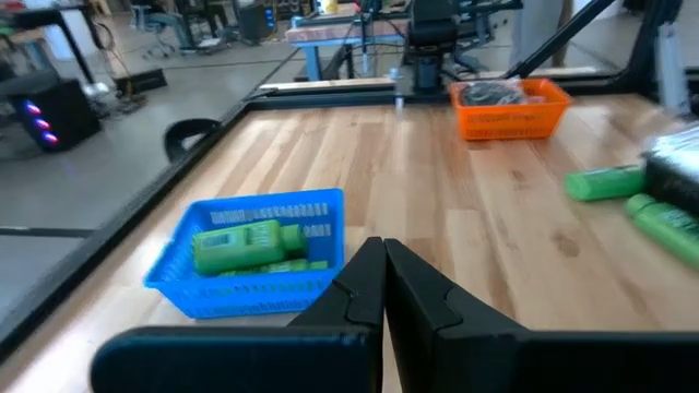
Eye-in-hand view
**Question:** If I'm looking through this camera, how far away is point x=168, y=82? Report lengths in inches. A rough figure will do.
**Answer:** 177in

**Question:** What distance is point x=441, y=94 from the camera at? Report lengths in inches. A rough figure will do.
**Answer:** 26in

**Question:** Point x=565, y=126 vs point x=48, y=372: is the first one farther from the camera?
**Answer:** yes

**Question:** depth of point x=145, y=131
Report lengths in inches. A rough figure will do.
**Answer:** 124in

